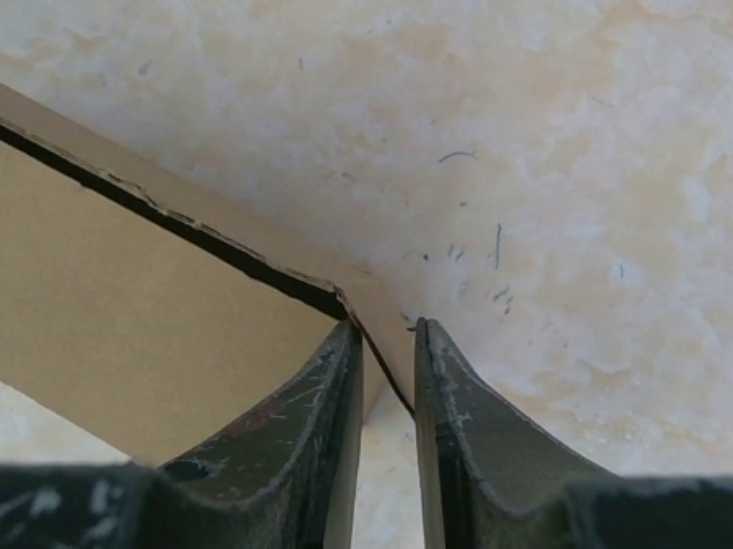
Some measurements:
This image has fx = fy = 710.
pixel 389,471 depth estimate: 36.5cm
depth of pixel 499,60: 38.8cm
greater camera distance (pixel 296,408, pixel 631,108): pixel 631,108
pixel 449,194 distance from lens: 38.1cm
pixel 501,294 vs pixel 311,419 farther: pixel 501,294
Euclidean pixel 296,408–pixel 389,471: 28.1cm
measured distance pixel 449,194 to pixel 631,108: 11.2cm
